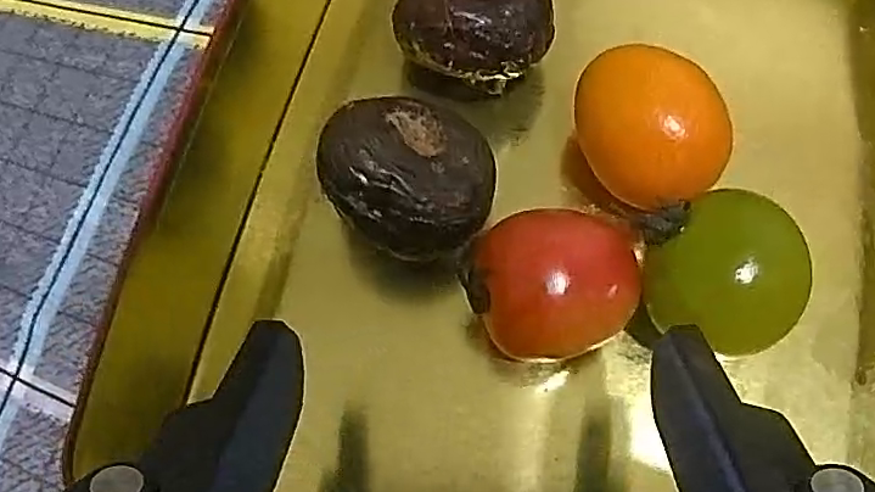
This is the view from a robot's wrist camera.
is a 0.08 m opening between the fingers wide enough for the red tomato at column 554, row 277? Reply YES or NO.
YES
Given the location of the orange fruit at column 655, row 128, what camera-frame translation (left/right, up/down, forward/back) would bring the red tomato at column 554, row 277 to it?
right 0.023 m, up 0.029 m, forward 0.013 m
